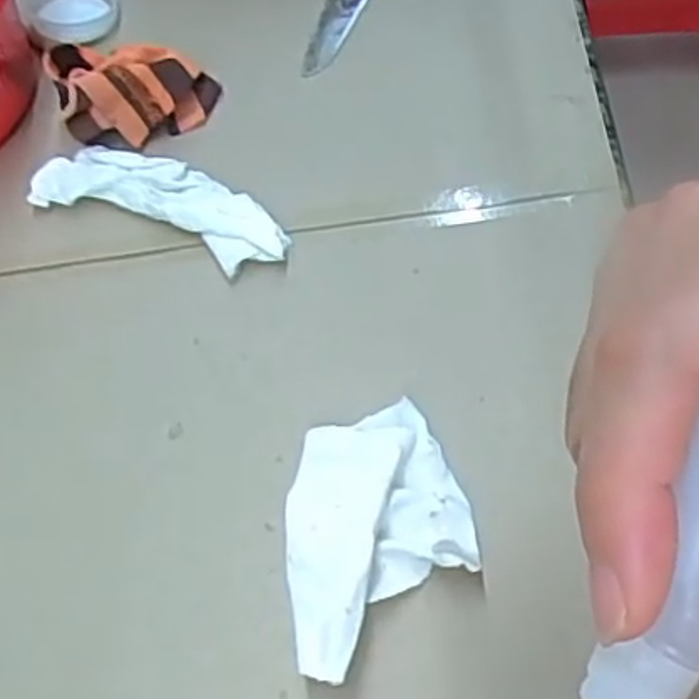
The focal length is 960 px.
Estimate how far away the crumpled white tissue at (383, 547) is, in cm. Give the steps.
Endpoints: (338, 425), (338, 685)
Real span ≈ 8.3 cm
Span in the image = 685 − 425 = 260 px
Depth = focal length × real span / span in the image = 960 × 8.3 / 260 = 30.6 cm
